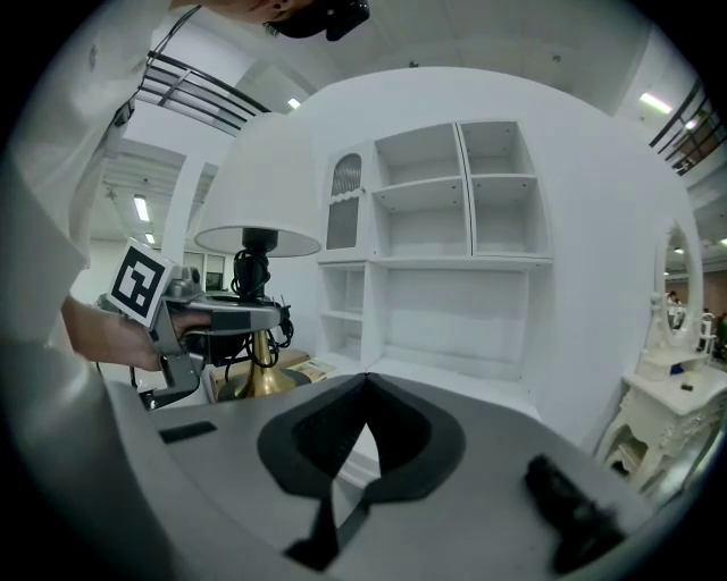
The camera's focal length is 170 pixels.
sensor-to-pixel column 489, row 195 distance: 61 centimetres.
shallower of pixel column 436, row 234 and the lamp near column 259, row 240: The lamp near column 259, row 240.
pixel column 431, row 319 vs pixel column 483, row 388 closest: Pixel column 483, row 388.
nearer item, pixel column 287, row 358 vs pixel column 270, row 159: Pixel column 270, row 159.
Euclidean distance pixel column 348, row 136 to pixel column 431, row 319: 148 centimetres.
pixel column 348, row 136 depth: 110 centimetres.
the lamp near column 259, row 240 ↔ pixel column 489, row 195 distance: 87 centimetres.
